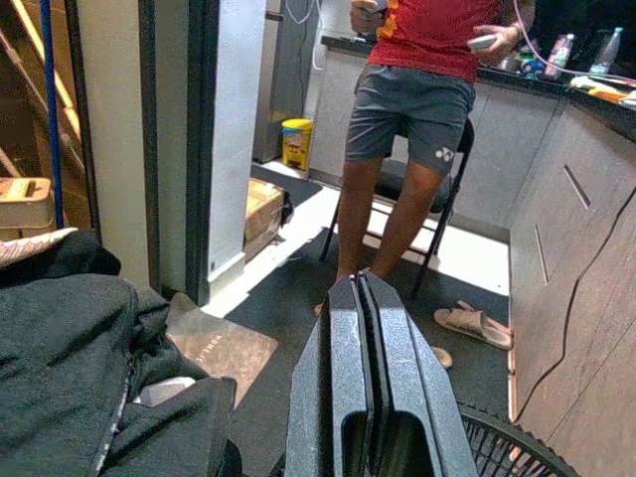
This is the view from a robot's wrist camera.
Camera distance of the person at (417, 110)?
Estimated at 42.8 in.

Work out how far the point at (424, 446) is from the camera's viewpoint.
Depth: 2.5 in.

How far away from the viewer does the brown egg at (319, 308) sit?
No brown egg in view, so I can't say.

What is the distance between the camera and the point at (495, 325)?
49.9 in, roughly.

